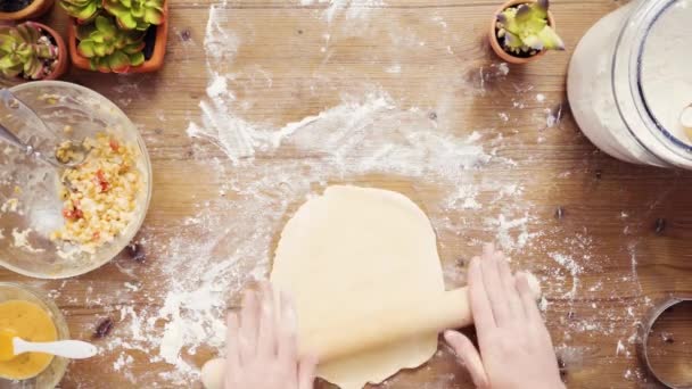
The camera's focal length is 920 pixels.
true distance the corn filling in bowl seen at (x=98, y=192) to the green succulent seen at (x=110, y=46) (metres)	0.170
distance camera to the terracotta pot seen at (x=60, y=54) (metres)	1.054
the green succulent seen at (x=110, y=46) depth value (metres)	1.019
